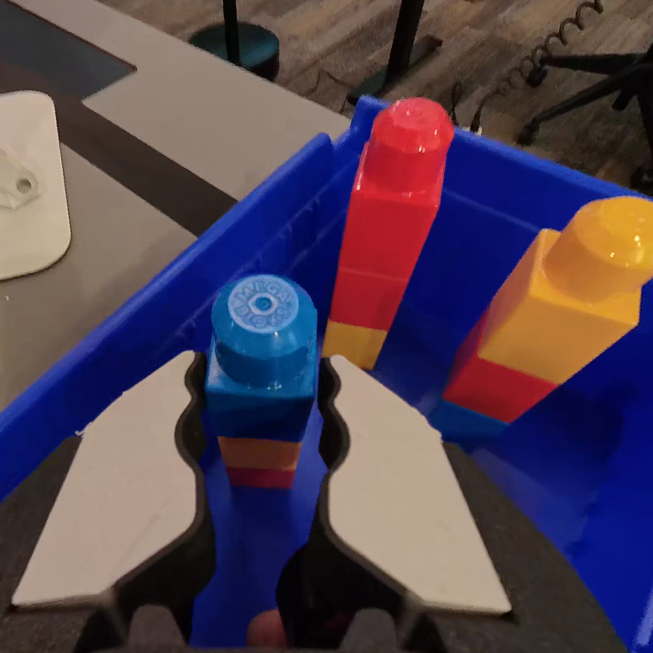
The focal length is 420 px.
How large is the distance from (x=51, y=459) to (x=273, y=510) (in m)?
0.14

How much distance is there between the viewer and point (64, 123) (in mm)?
374

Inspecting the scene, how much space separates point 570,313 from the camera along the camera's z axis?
0.477ft

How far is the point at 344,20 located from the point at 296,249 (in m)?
2.37

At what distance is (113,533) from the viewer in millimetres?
61

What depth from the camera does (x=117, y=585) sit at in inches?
2.08

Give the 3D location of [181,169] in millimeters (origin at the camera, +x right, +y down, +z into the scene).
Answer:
(-121, -123, 351)

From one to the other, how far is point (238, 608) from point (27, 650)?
153 millimetres

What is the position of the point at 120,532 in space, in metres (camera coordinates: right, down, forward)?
(-0.035, 0.035, 0.061)

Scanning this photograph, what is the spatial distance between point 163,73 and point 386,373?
0.38m

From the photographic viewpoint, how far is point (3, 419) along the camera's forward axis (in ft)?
0.36

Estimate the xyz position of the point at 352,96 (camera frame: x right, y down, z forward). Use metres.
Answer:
(0.067, -0.829, 1.774)

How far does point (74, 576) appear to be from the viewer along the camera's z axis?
53 millimetres

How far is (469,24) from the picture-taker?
2.23 meters

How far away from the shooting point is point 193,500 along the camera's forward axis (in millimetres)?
70

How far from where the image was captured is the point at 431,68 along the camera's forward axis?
78.75 inches
